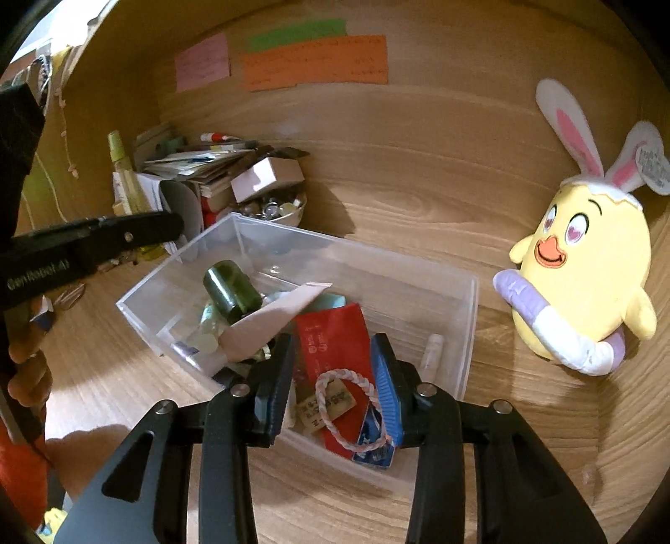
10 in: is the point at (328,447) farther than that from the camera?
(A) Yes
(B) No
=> B
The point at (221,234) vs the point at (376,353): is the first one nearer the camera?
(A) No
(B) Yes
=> A
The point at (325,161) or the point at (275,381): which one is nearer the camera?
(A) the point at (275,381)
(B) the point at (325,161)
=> A
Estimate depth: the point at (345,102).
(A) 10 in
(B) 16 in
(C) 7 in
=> A
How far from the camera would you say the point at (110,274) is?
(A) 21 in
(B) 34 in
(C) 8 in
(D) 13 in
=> D
